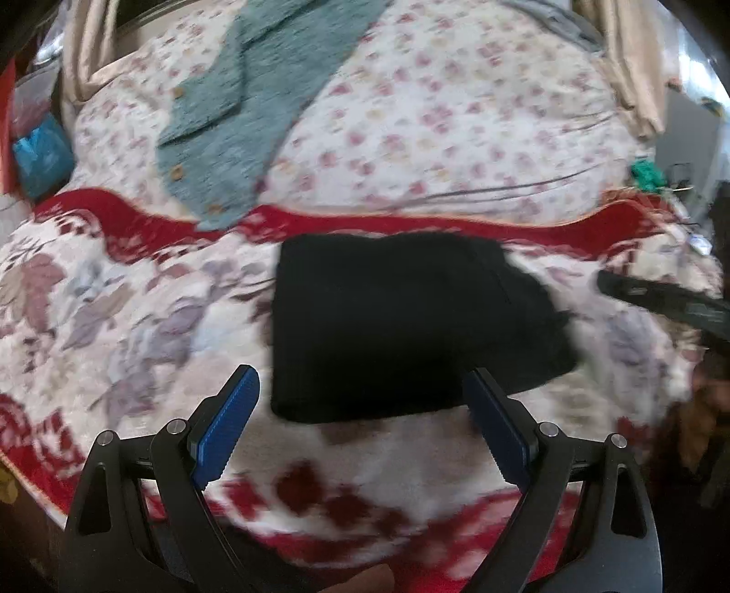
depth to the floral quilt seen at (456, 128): 42.0 cm
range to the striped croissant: striped croissant not visible
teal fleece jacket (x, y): (256, 101)
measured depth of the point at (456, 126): 42.0 cm
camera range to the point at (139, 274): 29.6 cm
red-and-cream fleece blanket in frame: true
